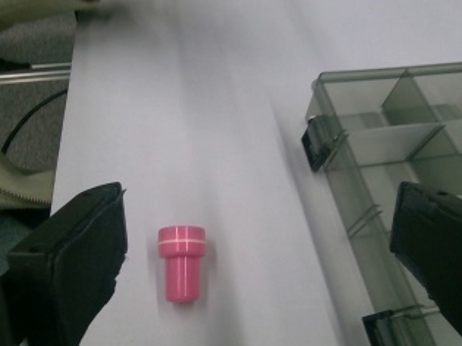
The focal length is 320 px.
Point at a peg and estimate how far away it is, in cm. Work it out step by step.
Pixel: (182, 263)
Edge pixels: (182, 226), (182, 302)
Apparent size = 302 - 226 = 76 px
Real size ≈ 3.8 cm
Distance = focal length · real size / apparent size = 320 · 3.8 / 76 = 16.0 cm
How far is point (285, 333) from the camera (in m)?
0.166
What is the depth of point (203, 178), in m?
0.211
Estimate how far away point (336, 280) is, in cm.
18.1
